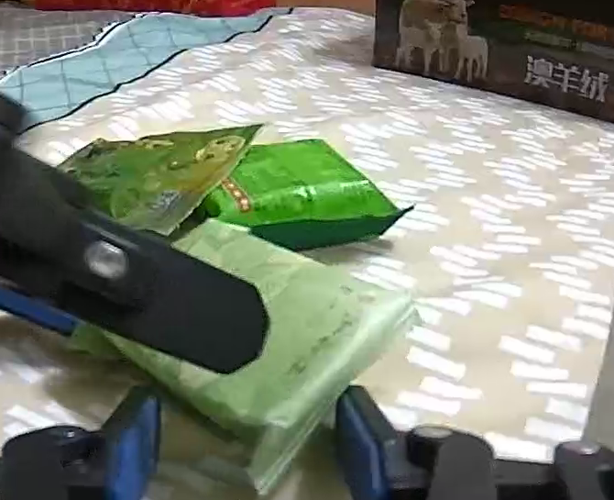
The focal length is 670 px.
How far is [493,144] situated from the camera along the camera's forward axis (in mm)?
303

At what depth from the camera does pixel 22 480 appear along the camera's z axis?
0.241 feet

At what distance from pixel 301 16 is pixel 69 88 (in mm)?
217

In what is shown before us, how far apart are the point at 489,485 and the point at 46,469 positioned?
5.6 cm

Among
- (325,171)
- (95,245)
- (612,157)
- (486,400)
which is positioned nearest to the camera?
(95,245)

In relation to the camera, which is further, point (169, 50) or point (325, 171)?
point (169, 50)

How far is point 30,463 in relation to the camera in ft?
0.25

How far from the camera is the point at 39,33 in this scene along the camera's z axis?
463 mm

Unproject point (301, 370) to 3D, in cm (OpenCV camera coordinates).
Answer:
(-0.1, 2.3, 12.6)

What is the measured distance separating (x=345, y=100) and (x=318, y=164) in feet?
0.40

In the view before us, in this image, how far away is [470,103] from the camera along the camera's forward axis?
357mm

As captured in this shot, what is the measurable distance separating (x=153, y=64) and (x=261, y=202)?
0.725ft

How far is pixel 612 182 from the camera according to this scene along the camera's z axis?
266mm

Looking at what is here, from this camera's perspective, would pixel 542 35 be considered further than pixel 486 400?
Yes

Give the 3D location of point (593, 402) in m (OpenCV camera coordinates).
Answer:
(0.073, 0.039, 0.157)

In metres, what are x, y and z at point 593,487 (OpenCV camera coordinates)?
(0.037, 0.030, 0.076)

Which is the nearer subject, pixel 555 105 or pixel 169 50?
pixel 555 105

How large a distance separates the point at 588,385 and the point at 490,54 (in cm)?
26.1

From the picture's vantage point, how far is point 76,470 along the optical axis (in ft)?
0.28

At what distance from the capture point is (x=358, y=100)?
1.160 feet

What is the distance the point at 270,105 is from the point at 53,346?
200 millimetres

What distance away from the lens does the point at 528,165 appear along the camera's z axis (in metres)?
0.28

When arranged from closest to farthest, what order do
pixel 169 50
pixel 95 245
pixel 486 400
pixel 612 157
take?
pixel 95 245
pixel 486 400
pixel 612 157
pixel 169 50
